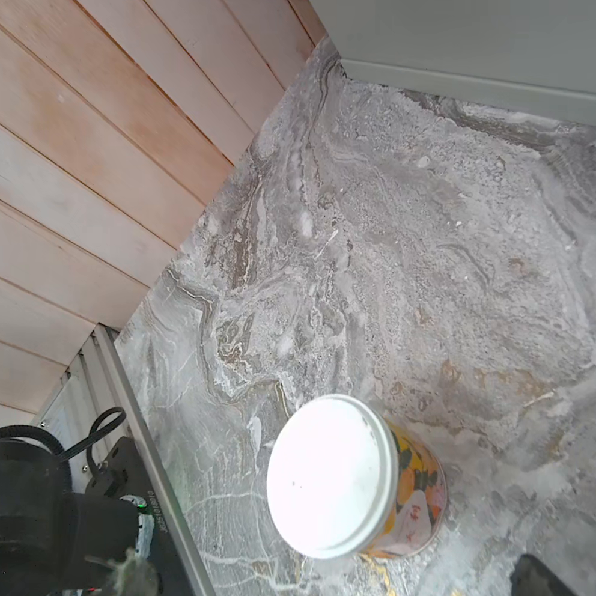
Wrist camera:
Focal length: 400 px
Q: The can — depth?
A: 16.9 centimetres
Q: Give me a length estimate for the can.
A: 8.9 centimetres
